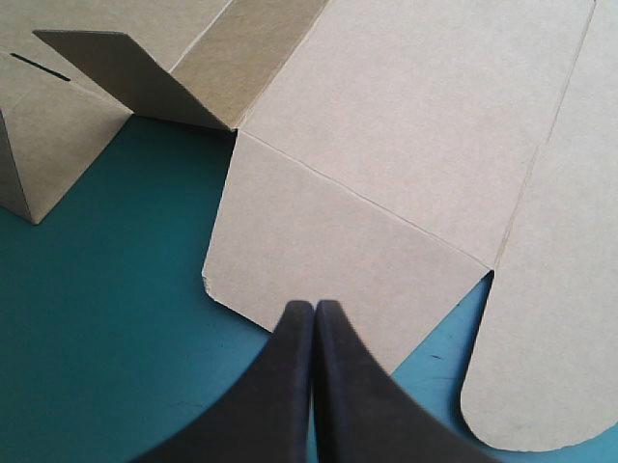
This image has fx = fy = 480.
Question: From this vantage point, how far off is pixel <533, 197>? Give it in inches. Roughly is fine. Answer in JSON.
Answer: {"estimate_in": 13}

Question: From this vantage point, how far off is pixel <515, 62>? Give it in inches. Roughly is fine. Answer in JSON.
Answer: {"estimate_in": 15}

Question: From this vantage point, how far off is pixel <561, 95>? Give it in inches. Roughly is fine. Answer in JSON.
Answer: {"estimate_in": 14}

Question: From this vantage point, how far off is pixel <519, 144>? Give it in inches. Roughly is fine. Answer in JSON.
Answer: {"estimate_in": 14}

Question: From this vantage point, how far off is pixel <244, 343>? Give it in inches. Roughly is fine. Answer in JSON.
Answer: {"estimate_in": 11}

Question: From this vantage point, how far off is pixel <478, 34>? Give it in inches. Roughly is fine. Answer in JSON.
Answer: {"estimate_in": 15}

